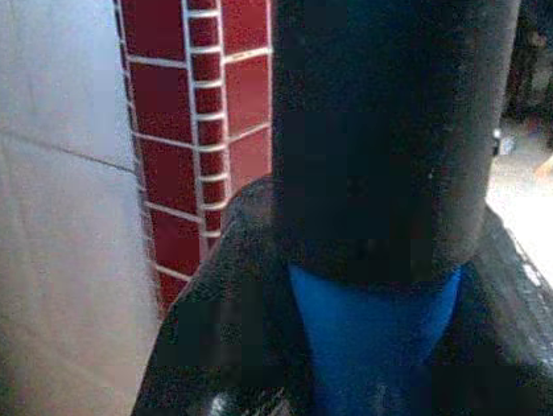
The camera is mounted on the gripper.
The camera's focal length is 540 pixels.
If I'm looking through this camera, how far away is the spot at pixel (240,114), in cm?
30.5 cm.
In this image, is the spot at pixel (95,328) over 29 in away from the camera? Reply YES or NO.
NO.
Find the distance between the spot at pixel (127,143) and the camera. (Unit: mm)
348 mm.
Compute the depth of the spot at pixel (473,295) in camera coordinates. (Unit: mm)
62 mm.
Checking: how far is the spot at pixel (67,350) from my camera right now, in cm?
52.7 cm.
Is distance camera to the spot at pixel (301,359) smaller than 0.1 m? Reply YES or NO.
YES.
